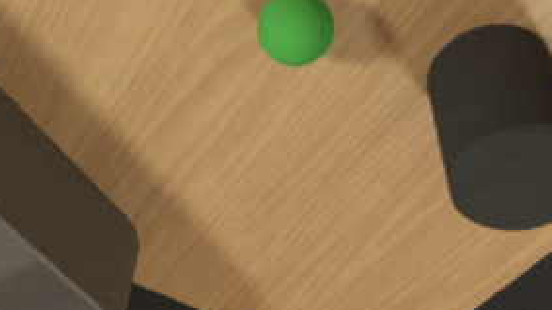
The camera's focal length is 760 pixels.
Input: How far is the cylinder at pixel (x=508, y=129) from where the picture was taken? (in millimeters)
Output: Roughly 218 mm
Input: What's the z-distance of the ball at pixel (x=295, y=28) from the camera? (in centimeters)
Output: Roughly 23.5 cm
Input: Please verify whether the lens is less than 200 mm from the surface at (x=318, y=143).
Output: No
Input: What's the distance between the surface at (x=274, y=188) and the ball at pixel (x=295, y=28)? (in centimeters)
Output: Roughly 9.4 cm
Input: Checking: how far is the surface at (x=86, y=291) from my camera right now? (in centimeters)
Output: Roughly 28.4 cm
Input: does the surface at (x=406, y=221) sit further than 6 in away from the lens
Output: Yes
